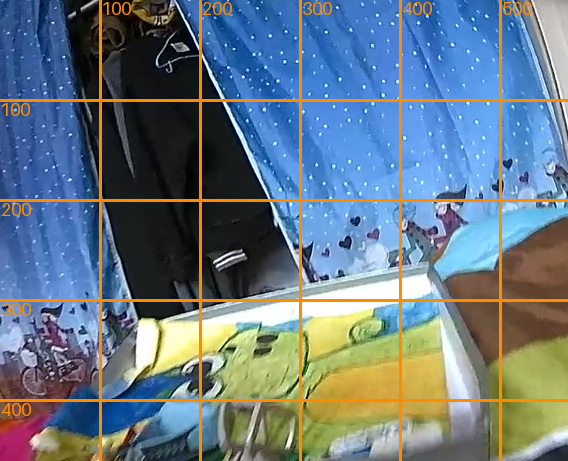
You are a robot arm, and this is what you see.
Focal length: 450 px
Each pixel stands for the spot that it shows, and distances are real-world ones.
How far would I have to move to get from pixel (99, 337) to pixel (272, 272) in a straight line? about 502 mm
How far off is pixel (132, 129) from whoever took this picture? about 1016 mm
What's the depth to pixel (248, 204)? about 1117 mm
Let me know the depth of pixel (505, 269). about 433 mm
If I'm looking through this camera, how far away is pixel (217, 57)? about 927 mm
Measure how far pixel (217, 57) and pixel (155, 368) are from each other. about 703 mm
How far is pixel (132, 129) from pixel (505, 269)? about 871 mm
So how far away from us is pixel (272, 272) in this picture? about 1243 mm
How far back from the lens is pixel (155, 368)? about 473 mm
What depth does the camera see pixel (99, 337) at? about 1090 mm
